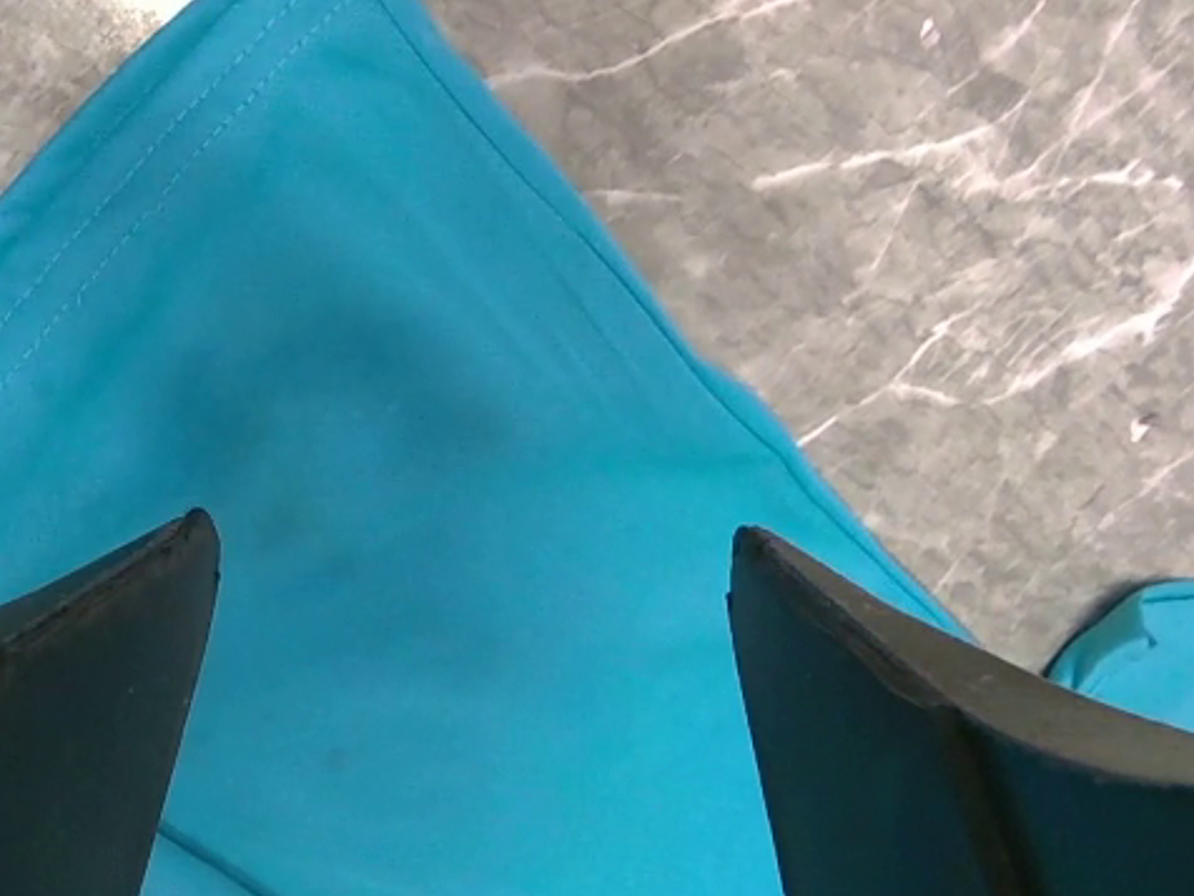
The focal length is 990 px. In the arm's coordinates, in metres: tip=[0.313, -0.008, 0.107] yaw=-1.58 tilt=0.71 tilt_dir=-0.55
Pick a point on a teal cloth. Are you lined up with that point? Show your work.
Teal cloth: at (292, 294)
Where the gripper would land if lowered vertically: (323, 398)
Offset right in the image ≈ -0.006 m
Offset up in the image ≈ 0.025 m
Image right, in the arm's axes = (cos(yaw), sin(yaw)) = (cos(-1.58), sin(-1.58)) = (-0.009, -1.000)
Image up, in the arm's axes = (-sin(yaw), cos(yaw)) = (1.000, -0.009)
Move = offset right × image right + offset up × image up = -0.006 × (-0.009, -1.000) + 0.025 × (1.000, -0.009) = (0.025, 0.006) m
Goal = tip + move = (0.313, -0.008) + (0.025, 0.006) = (0.338, -0.002) m
Distance to move = √(0.025² + 0.006²) = 0.026 m
Lined up (within 0.02 m)? 0.026 ≥ 0.02, so no
